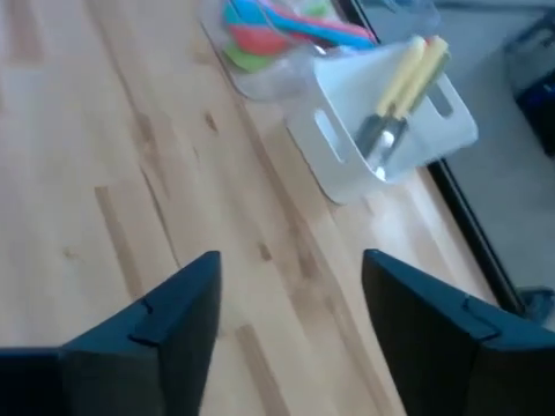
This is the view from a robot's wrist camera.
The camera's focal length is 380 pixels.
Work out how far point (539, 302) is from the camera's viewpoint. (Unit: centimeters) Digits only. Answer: 47.5
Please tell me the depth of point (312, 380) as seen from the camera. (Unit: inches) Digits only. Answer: 13.3
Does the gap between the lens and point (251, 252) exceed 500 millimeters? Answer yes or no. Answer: no
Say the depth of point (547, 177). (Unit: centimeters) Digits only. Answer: 235.7
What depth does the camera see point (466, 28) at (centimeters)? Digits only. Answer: 259.1
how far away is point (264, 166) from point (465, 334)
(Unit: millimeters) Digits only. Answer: 340
